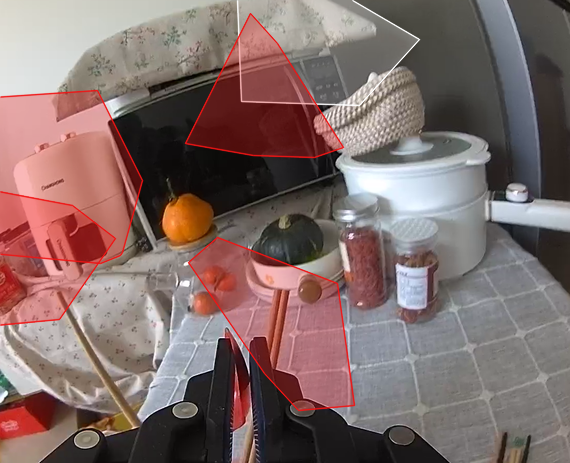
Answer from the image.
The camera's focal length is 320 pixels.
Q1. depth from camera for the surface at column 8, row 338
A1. roughly 457 mm

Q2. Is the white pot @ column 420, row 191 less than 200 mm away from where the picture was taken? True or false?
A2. false

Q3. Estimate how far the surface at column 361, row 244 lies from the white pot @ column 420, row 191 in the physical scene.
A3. roughly 98 mm

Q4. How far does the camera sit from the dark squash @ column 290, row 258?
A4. roughly 451 mm

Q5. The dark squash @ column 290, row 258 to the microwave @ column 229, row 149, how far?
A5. roughly 234 mm

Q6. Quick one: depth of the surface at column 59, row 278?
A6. roughly 535 mm

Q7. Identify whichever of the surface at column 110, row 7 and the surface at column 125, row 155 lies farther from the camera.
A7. the surface at column 110, row 7

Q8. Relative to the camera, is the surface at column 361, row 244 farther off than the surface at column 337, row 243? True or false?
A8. false

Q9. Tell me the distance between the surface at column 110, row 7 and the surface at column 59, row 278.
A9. roughly 740 mm

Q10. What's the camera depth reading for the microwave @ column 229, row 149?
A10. roughly 550 mm

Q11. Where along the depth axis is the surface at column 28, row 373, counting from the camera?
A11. roughly 470 mm

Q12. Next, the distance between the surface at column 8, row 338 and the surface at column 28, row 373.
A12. roughly 89 mm

